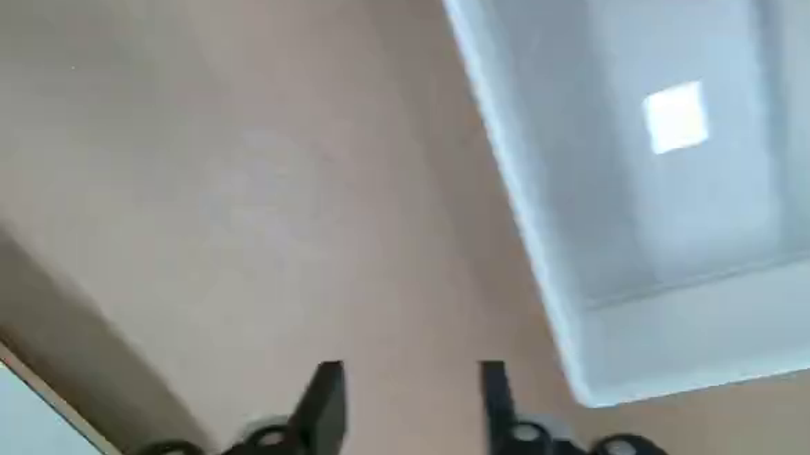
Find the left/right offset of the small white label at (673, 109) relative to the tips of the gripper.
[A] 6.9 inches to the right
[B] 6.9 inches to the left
A
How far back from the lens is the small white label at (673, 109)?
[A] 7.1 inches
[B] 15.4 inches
B
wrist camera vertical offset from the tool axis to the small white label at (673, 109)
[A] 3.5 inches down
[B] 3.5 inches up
B
